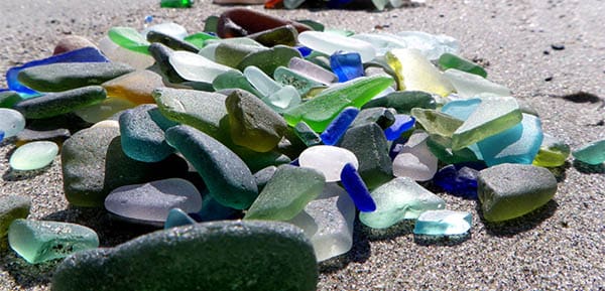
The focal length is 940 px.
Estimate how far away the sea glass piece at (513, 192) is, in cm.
27.0
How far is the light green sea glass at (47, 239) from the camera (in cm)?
24.3
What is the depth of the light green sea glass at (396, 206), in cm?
26.6
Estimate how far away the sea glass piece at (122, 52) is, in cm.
37.4
